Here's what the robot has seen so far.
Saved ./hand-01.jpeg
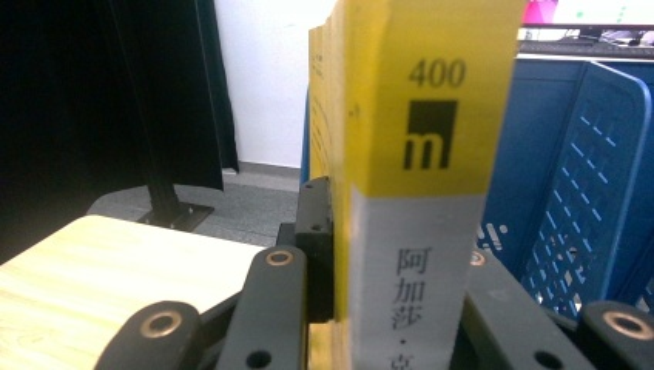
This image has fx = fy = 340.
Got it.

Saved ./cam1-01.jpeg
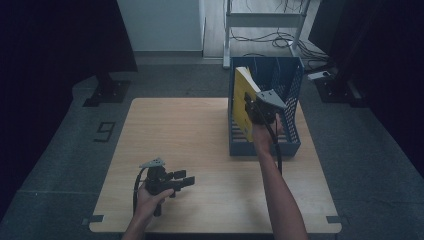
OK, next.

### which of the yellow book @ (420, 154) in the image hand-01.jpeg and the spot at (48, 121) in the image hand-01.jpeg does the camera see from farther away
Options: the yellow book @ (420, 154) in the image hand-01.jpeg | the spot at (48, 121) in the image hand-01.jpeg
the spot at (48, 121) in the image hand-01.jpeg

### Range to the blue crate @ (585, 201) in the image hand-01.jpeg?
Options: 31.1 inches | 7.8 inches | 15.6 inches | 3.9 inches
7.8 inches

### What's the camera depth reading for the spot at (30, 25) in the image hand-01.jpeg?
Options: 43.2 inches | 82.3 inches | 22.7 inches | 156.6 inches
43.2 inches

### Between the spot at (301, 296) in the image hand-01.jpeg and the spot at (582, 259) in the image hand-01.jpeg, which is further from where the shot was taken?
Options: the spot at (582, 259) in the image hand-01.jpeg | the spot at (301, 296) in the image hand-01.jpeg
the spot at (582, 259) in the image hand-01.jpeg

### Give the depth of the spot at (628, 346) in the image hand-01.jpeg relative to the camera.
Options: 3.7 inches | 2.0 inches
2.0 inches

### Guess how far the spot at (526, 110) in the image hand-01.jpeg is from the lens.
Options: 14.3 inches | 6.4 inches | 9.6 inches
9.6 inches

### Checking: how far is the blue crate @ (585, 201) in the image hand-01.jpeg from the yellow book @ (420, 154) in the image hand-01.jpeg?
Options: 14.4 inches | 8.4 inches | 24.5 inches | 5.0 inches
8.4 inches

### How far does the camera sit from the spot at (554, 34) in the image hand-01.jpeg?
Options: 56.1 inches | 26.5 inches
56.1 inches

